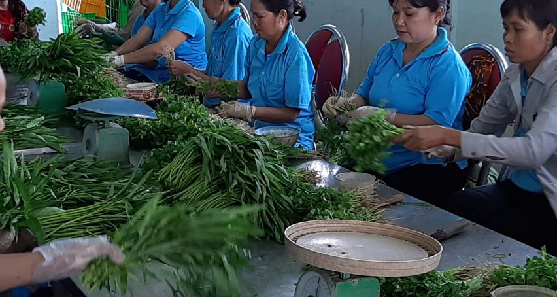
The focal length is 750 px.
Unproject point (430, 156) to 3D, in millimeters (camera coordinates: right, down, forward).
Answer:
(680, 35, 3396)

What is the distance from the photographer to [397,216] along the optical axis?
2696mm

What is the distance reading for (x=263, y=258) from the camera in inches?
93.6

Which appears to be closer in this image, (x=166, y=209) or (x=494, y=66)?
(x=166, y=209)

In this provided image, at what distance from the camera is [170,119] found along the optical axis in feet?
11.3

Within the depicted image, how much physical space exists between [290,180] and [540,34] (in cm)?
126

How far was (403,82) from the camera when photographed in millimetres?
3875

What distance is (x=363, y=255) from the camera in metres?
1.82

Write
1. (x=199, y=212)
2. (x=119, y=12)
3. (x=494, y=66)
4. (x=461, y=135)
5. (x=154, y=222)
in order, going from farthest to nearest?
(x=119, y=12) → (x=494, y=66) → (x=461, y=135) → (x=199, y=212) → (x=154, y=222)

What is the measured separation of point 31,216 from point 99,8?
1101 centimetres

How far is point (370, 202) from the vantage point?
2.71 meters

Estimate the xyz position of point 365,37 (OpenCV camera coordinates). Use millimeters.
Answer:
(868, -1111, 7630)

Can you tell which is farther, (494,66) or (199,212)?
(494,66)

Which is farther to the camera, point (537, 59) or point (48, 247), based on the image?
point (537, 59)

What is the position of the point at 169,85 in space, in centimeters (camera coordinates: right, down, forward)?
(-67, -39, 464)

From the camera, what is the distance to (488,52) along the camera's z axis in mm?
4163

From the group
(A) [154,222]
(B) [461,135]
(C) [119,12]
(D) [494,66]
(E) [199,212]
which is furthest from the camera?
(C) [119,12]

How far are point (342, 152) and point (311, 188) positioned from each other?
695 mm

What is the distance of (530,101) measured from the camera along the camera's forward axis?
3.23m

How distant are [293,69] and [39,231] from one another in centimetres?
218

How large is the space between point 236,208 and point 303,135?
180 cm

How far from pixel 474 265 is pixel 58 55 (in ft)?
10.1

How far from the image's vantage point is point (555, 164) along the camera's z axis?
3.14 m
